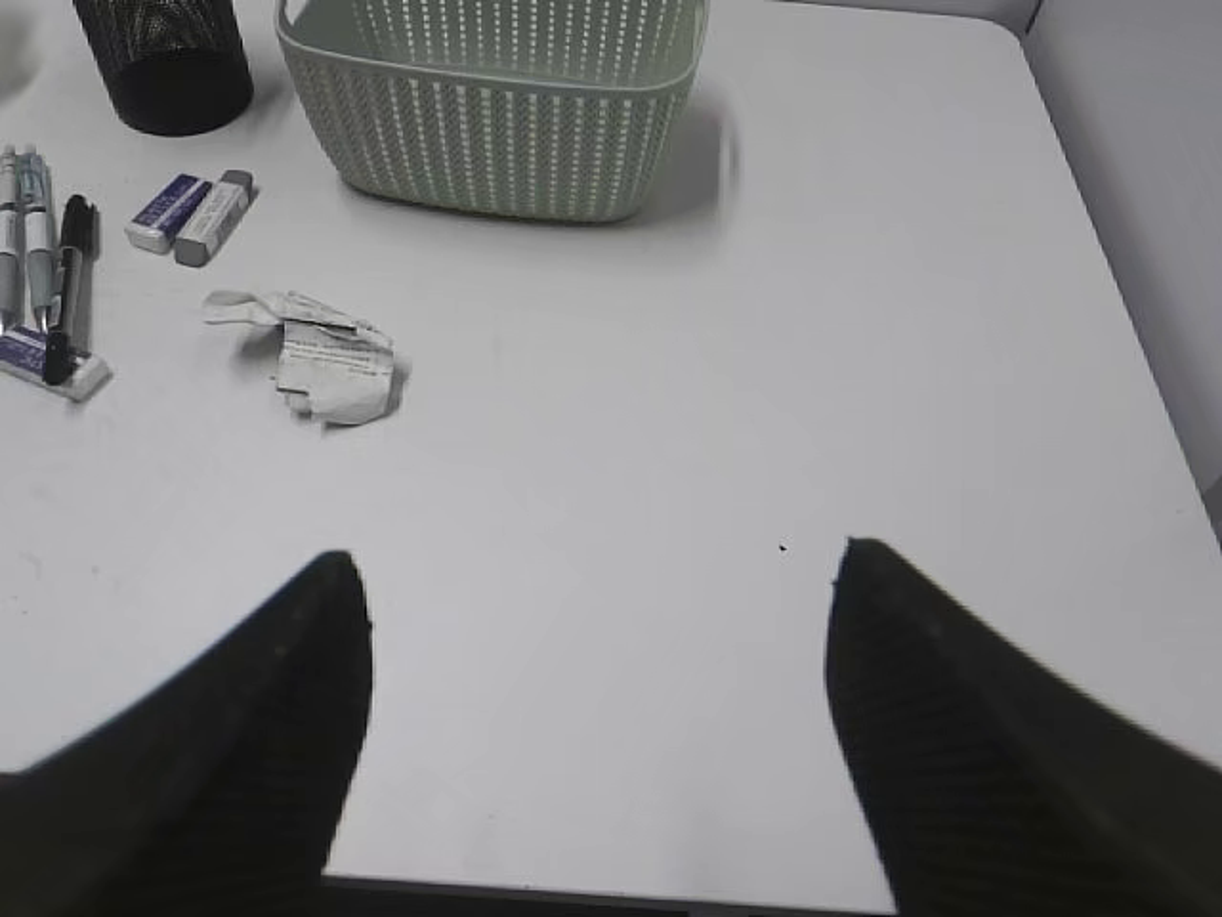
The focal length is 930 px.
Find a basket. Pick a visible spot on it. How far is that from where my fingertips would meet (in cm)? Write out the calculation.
Where the fingertips would meet: pixel (605, 620), depth: about 12.1 cm
Basket: pixel (501, 106), depth: about 43.4 cm
Forward = object depth - fingertip depth = 43.4 - 12.1 = 31.3 cm
Right of the fingertips: about -5.1 cm
Down from the fingertips: about -17.2 cm
Distance = sqrt(forward^2 + right^2 + down^2) = sqrt(31.3^2 + (-5.1)^2 + (-17.2)^2) = 36.1 cm
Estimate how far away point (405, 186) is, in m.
0.488
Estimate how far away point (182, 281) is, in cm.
46.0
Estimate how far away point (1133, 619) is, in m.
0.378
